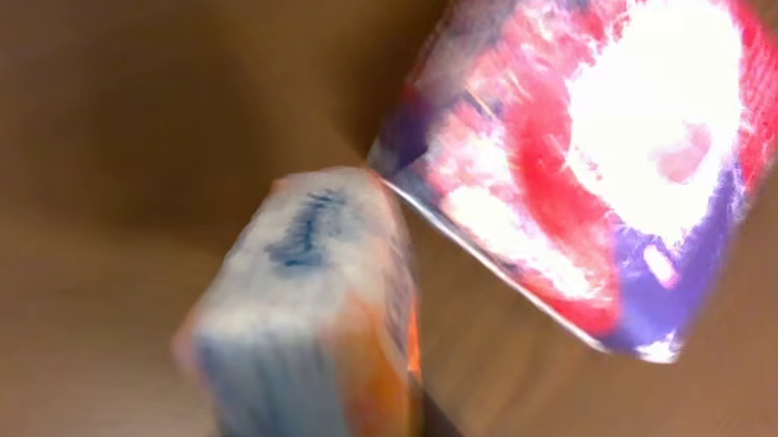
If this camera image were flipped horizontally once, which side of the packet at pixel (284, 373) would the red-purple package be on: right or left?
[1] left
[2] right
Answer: 1
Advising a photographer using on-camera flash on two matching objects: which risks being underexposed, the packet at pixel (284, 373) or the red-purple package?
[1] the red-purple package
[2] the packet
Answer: 1
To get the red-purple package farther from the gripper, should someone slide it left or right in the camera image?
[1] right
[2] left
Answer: 1
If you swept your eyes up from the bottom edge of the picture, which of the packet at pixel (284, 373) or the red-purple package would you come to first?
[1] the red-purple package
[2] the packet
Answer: 2
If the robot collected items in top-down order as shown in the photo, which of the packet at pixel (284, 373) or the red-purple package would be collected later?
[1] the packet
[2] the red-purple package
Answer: 1
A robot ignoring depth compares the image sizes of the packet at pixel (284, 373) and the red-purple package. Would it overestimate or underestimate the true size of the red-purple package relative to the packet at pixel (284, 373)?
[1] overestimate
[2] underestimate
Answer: 2
